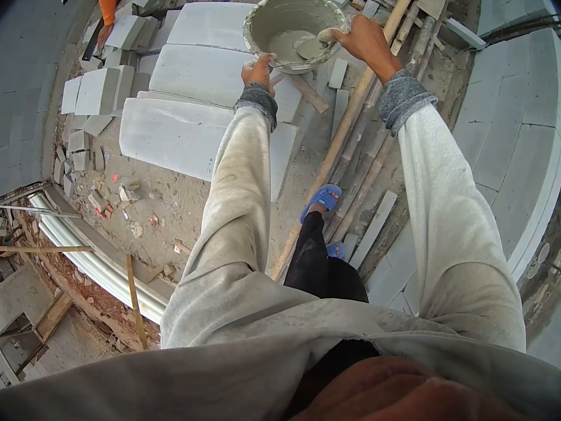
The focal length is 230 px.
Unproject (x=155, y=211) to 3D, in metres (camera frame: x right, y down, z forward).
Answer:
(-1.131, -0.001, 1.807)

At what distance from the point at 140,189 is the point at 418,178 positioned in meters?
2.027

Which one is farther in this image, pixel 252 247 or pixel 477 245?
pixel 252 247

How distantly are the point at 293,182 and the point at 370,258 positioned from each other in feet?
2.370

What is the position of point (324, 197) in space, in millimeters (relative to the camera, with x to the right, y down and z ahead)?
(237, -72, 1198)

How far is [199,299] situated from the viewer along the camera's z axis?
0.697ft

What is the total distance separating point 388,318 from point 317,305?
0.104 meters

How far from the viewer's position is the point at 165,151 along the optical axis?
1.930 ft

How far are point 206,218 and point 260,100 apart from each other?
23.7 centimetres

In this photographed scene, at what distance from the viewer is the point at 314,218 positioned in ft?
3.574

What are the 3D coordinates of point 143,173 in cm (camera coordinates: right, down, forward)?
(-123.3, -34.1, 173.0)

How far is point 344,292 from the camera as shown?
0.684m

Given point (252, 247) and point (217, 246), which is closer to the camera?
point (217, 246)

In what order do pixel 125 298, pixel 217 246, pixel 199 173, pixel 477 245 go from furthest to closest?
pixel 125 298 > pixel 199 173 > pixel 217 246 > pixel 477 245

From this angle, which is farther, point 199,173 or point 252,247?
point 199,173

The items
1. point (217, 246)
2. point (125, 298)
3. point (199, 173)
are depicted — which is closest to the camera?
point (217, 246)

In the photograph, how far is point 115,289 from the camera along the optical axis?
178.1 cm

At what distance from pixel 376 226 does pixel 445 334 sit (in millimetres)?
1343

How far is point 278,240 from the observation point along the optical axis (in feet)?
5.400

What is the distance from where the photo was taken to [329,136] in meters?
1.370

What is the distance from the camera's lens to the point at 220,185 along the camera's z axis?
32.9cm

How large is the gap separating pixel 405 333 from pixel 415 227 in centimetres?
18.2

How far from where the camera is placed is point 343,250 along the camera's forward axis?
1346 millimetres
